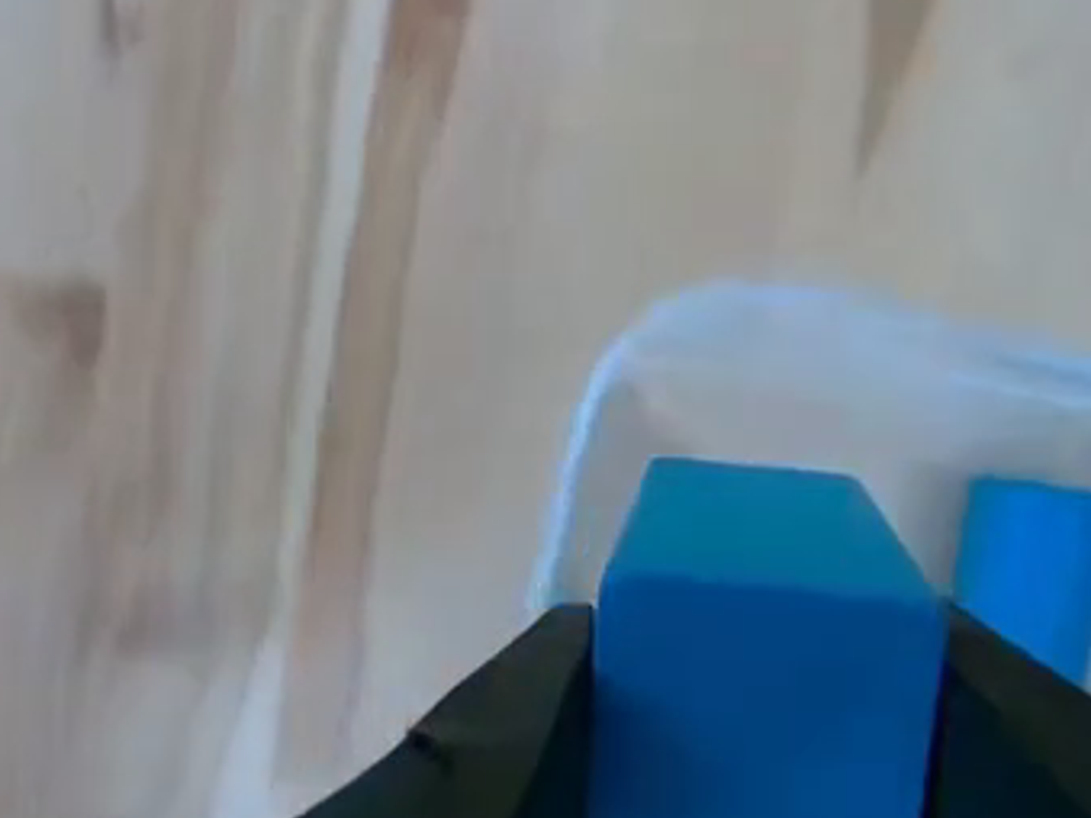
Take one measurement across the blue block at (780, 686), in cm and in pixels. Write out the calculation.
Actual size: about 2.8 cm
Edges: (598, 670), (935, 700)
Size in pixels = sqrt((935 - 598)^2 + (700 - 670)^2) = 338 px
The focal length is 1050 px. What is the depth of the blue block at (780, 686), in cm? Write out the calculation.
Depth = focal length * actual size / size in pixels = 1050 * 2.8 / 338 = 8.7 cm
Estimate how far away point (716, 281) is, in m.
0.230
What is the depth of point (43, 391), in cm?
20.6
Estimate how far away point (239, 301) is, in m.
0.211
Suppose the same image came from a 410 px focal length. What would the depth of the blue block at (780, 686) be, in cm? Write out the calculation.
Depth = focal length * actual size / size in pixels = 410 * 2.8 / 338 = 3.4 cm
